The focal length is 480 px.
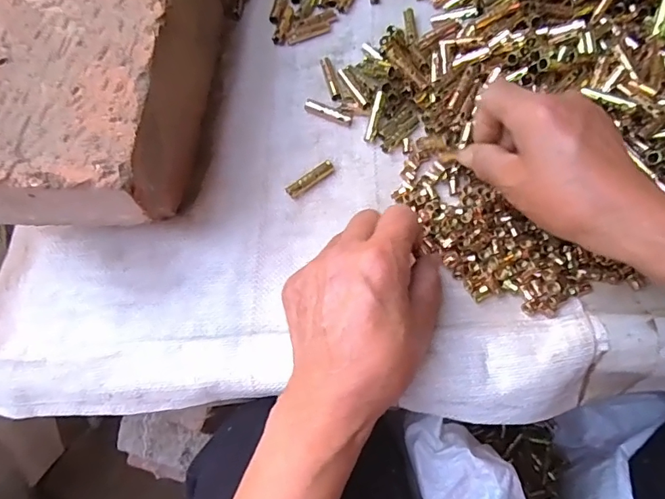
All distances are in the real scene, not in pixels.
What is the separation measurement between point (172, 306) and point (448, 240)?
0.625 ft

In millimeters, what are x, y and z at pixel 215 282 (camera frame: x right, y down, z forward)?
(-78, 22, 327)

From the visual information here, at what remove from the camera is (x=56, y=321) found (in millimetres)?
329

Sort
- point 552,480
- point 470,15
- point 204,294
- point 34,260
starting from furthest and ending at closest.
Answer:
1. point 552,480
2. point 470,15
3. point 34,260
4. point 204,294

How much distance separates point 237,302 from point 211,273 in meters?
0.029

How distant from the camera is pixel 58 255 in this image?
354 mm

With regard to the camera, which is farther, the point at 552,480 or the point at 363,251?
the point at 552,480

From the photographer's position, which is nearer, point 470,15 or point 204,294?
point 204,294

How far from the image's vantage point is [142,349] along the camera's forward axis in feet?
1.021

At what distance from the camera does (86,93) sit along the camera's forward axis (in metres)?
0.270

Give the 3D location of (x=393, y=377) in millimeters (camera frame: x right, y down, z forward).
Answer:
(32, 65, 243)

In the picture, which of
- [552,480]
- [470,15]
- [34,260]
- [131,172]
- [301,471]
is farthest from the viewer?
[552,480]

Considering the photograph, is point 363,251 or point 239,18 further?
point 239,18

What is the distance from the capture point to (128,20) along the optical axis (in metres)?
0.292

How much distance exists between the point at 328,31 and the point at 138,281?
0.874ft

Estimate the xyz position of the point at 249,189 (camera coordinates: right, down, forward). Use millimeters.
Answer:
(-61, -45, 358)

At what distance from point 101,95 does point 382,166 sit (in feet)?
0.630

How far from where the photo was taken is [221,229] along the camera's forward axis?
13.54 inches

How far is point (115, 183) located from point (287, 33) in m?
0.239

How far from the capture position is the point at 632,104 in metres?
0.326

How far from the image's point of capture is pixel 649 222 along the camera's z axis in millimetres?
236

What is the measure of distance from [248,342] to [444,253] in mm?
143

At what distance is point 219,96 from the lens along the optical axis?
0.398 meters
